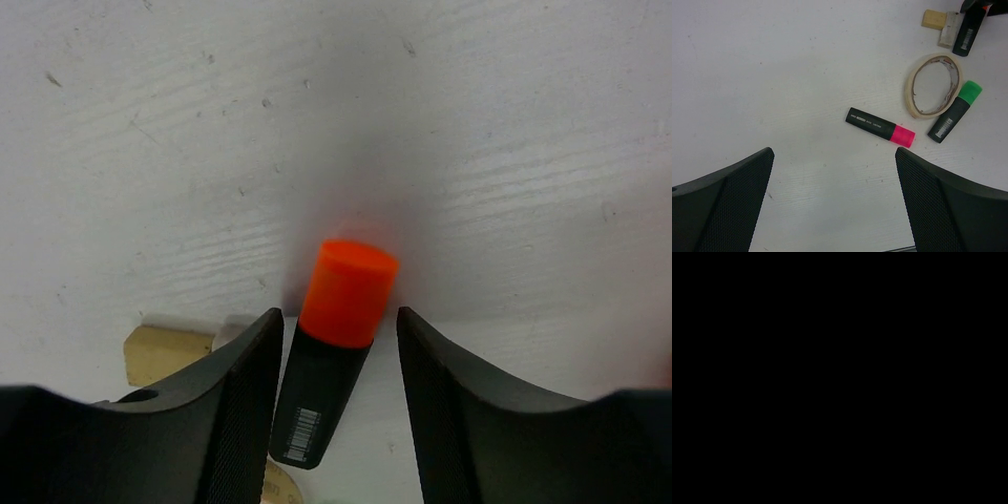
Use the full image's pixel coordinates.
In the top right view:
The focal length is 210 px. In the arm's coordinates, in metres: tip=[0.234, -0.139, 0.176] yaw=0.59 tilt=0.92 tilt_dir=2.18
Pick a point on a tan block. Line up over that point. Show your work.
Tan block: pixel (932, 19)
Spot straight below the gripper: (838, 152)
Error right in the image: about 0.145 m
Error up in the image: about 0.205 m
Image right, in the arm's axes = (cos(yaw), sin(yaw)) = (cos(0.59), sin(0.59)) = (0.831, 0.556)
Image up, in the arm's axes = (-sin(yaw), cos(yaw)) = (-0.556, 0.831)
Move = error right * image right + error up * image up = 0.145 * (0.831, 0.556) + 0.205 * (-0.556, 0.831) = (0.007, 0.251) m
Target = tip + move = (0.234, -0.139) + (0.007, 0.251) = (0.241, 0.112) m
Distance to move = sqrt(0.007^2 + 0.251^2) = 0.251 m
Lined up to begin with (within 0.02 m)? 0.251 >= 0.02, so no
